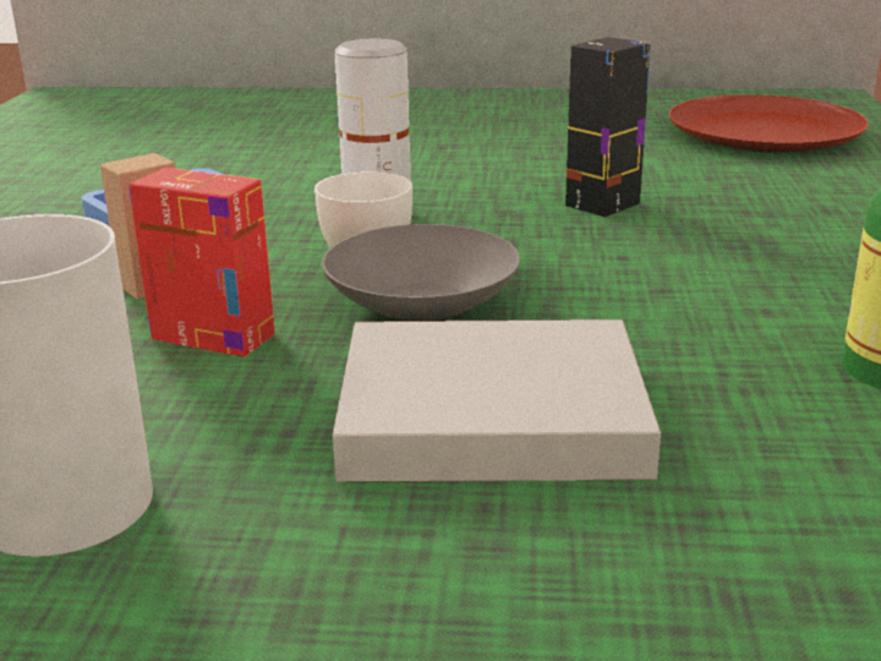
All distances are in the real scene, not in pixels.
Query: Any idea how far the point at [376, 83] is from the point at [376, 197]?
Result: 82 millimeters
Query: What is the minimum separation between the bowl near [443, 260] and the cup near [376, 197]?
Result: 11 millimeters
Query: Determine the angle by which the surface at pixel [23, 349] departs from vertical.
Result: 0°
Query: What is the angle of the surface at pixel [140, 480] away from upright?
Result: 0°
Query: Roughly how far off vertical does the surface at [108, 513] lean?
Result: 1°
